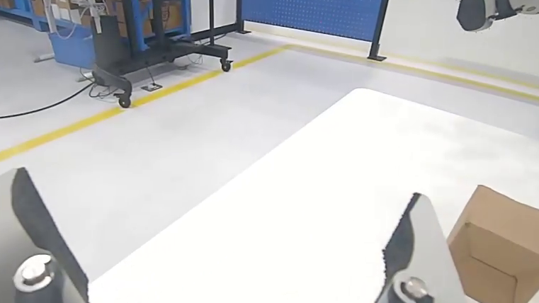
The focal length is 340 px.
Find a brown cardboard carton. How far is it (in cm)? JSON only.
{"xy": [506, 247], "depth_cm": 29.7}
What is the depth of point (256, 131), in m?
1.923
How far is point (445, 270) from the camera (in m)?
0.088
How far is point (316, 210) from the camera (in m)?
0.434
